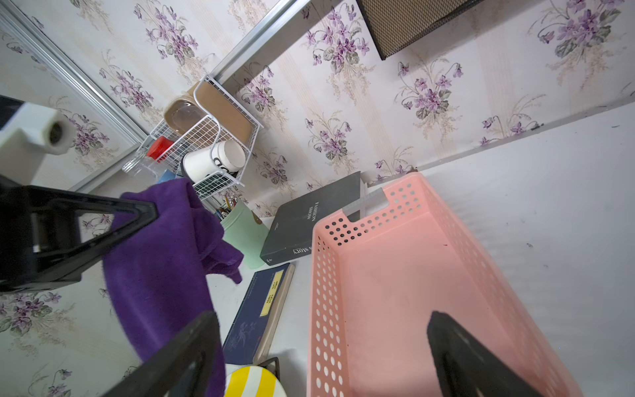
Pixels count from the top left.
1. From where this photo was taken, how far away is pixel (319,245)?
Pixel (319,245) sits about 40cm away.
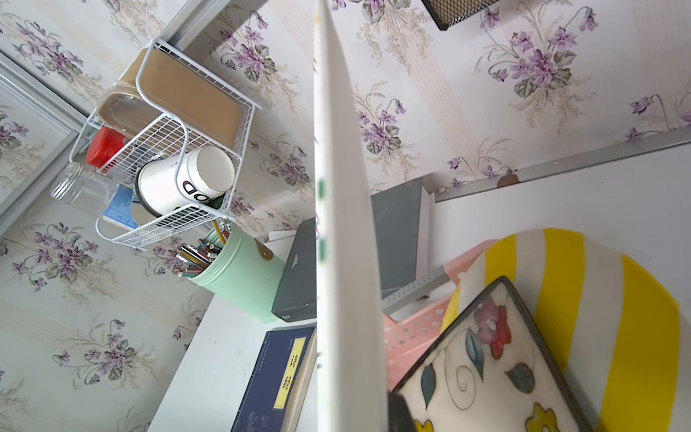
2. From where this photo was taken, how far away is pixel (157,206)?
Pixel (157,206) sits about 52cm away.
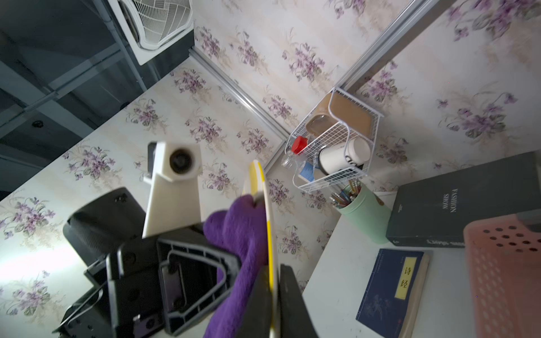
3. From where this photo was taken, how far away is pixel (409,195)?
Pixel (409,195) sits about 54cm away.
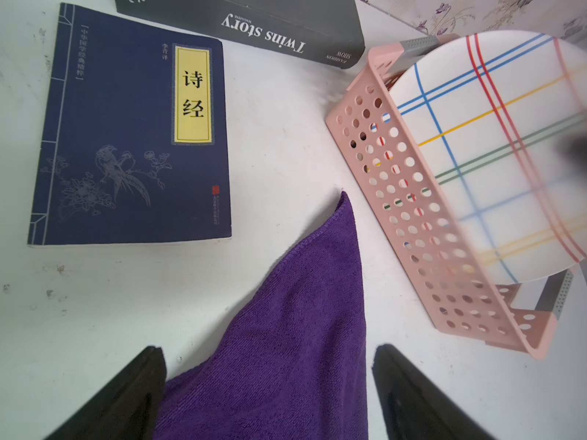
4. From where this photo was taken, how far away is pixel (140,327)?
Pixel (140,327) sits about 16cm away.
